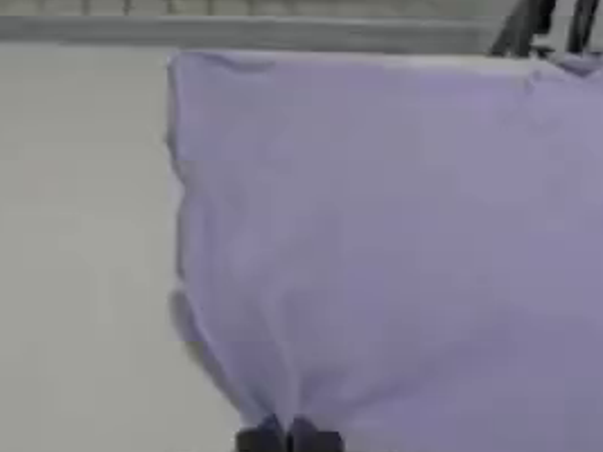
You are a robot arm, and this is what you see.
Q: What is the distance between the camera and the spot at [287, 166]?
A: roughly 41.9 cm
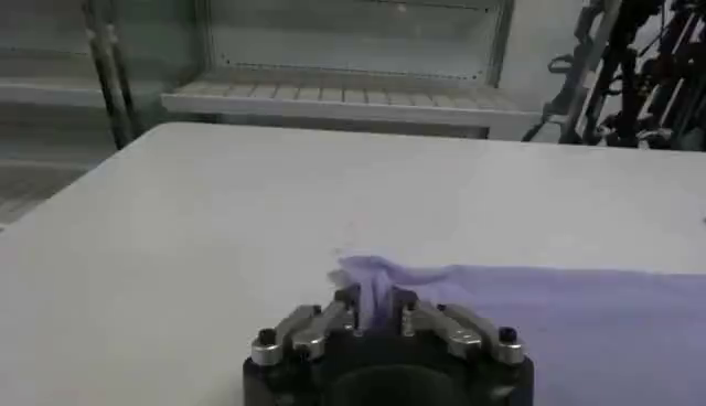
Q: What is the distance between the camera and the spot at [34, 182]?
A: roughly 116.7 cm
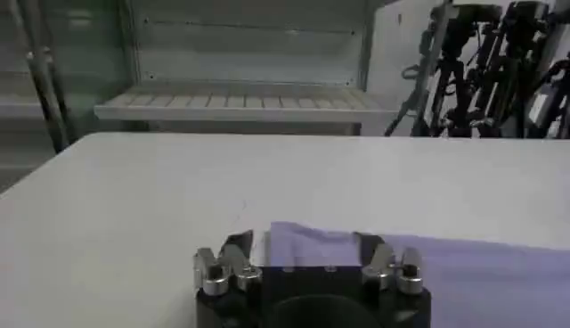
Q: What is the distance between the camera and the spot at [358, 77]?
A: roughly 124.3 cm
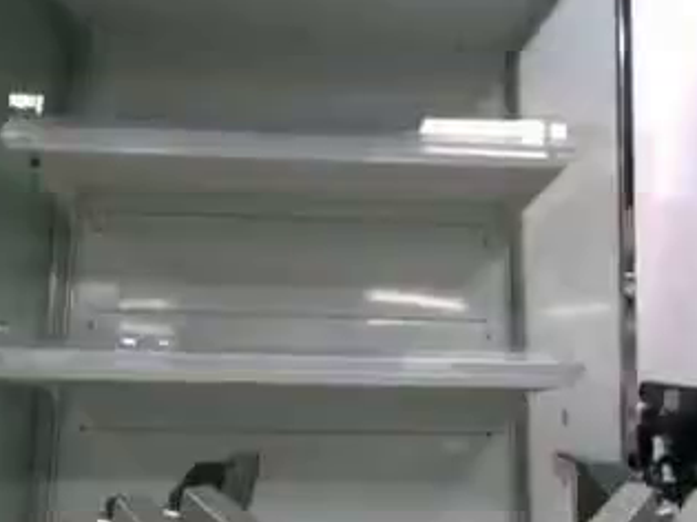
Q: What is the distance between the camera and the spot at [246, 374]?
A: roughly 106.6 cm
